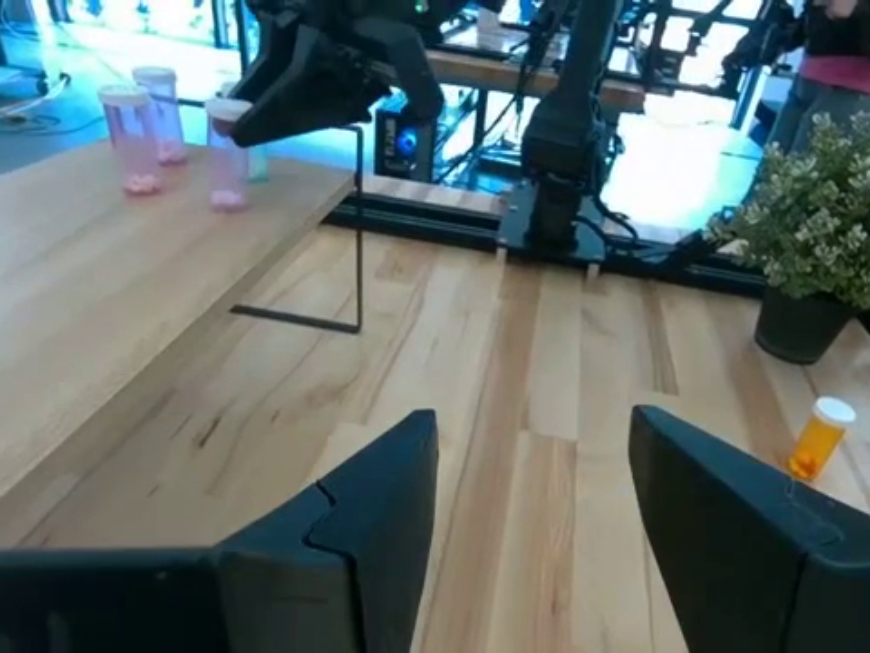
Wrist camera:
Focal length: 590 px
Suppose the robot spins its wrist half a turn around the camera's viewing axis. Would the orange bottle at (832, 416) then appear right or left of the small pink bottle at (124, 98)? Answer: left
If this photo were printed and then turned round through a full circle, which side would the small pink bottle at (124, 98) be on, left or right? Answer: left
Starting from the middle of the photo, should the arm slide right or left to touch the orange bottle at (832, 416)? Answer: right
